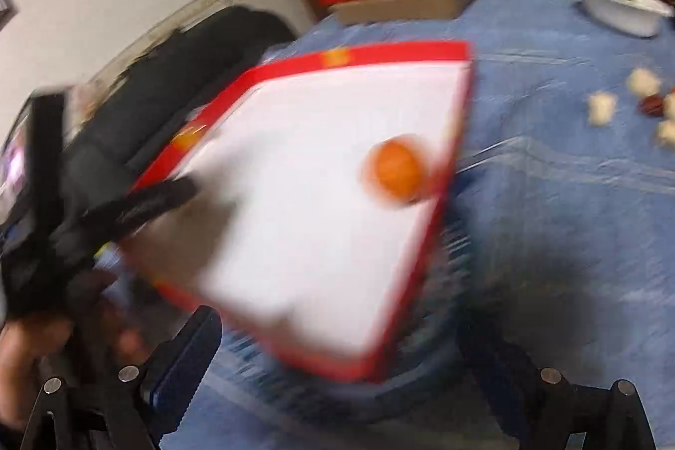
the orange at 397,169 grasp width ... 2.5 cm
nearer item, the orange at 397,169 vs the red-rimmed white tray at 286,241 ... The orange
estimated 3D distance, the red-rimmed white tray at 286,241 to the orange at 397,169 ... 7.4 cm
